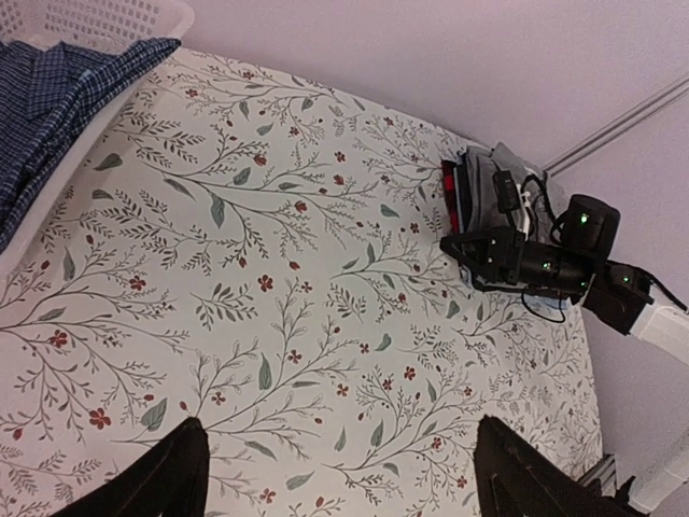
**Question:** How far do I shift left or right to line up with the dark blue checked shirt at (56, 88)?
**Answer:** left: 30.2cm

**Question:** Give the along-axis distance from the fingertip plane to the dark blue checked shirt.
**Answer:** 26.4cm

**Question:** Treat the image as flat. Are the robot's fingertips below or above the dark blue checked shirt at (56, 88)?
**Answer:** below

